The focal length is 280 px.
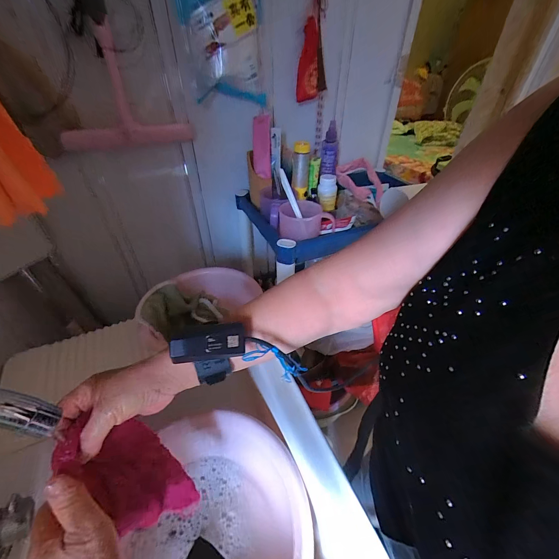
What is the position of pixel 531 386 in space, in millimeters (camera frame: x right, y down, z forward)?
(144, 61, 158)

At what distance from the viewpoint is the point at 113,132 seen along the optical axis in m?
0.526

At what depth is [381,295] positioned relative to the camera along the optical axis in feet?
0.950

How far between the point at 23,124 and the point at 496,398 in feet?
2.423

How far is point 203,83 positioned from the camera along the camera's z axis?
56.8cm

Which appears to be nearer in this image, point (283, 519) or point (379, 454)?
point (379, 454)

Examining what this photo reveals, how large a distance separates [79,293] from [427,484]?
79.6cm

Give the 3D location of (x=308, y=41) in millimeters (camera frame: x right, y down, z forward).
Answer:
(68, -550, 638)

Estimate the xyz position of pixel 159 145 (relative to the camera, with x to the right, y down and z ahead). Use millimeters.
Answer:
(-259, -290, 596)

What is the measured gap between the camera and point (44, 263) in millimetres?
612

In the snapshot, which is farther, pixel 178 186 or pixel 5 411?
pixel 178 186

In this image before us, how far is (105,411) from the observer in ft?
0.839

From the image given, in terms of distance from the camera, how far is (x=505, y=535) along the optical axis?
0.488 ft

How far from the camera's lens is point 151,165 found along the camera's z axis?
2.117 feet

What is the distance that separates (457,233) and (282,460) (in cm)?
41.9

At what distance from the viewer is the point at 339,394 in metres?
1.025

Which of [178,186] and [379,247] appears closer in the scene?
[379,247]

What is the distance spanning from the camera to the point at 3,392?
0.653 ft

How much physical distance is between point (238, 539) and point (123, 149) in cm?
74.2

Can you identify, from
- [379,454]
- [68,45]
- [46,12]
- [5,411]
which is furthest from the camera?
[68,45]

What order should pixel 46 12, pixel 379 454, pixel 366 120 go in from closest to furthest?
1. pixel 379 454
2. pixel 46 12
3. pixel 366 120

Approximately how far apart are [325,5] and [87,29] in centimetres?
49.9

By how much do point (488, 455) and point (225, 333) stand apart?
0.213m
